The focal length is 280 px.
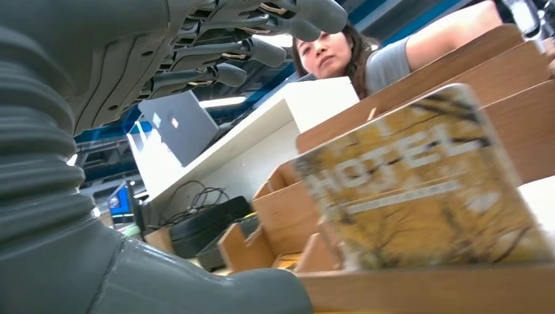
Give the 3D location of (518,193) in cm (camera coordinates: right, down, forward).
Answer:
(4.9, 0.7, 5.7)

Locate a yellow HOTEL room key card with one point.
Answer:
(419, 190)

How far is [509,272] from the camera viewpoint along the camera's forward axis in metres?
0.062

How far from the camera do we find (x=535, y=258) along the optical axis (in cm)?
6.0

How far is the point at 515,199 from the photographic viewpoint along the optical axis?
5.8 centimetres

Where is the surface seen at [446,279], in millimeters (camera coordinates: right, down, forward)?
(43, 30, 71)

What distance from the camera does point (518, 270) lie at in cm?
6.0

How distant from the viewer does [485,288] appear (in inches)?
2.56

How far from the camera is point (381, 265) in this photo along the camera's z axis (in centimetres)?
8.6

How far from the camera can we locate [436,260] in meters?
0.075

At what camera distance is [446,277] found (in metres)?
0.070
